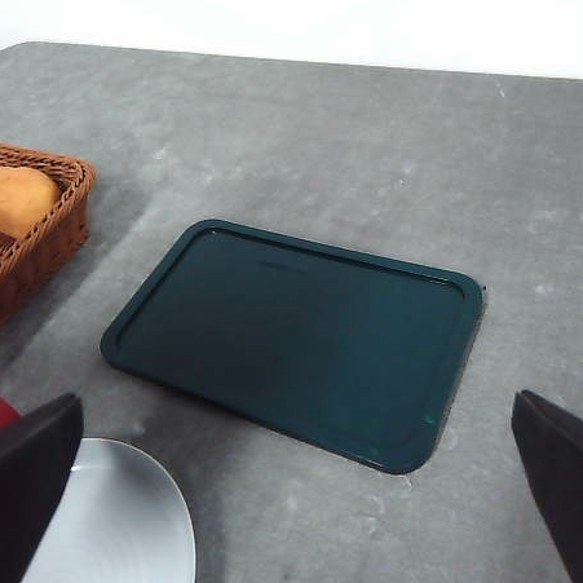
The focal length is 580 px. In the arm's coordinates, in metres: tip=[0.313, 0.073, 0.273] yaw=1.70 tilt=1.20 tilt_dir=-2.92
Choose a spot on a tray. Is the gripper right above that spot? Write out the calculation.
Tray: at (295, 338)
Spot straight below the gripper: below the image
Offset right in the image: about -0.051 m
Offset up in the image: about 0.212 m
Image right, in the arm's axes = (cos(yaw), sin(yaw)) = (cos(1.70), sin(1.70)) = (-0.129, 0.992)
Image up, in the arm's axes = (-sin(yaw), cos(yaw)) = (-0.992, -0.129)
Move = offset right * image right + offset up * image up = -0.051 * (-0.129, 0.992) + 0.212 * (-0.992, -0.129) = (-0.204, -0.078) m
Target = tip + move = (0.313, 0.073) + (-0.204, -0.078) = (0.109, -0.005) m
Distance to move = sqrt((-0.204)^2 + (-0.078)^2) = 0.218 m
Lined up (within 0.02 m)? 0.218 >= 0.02, so no
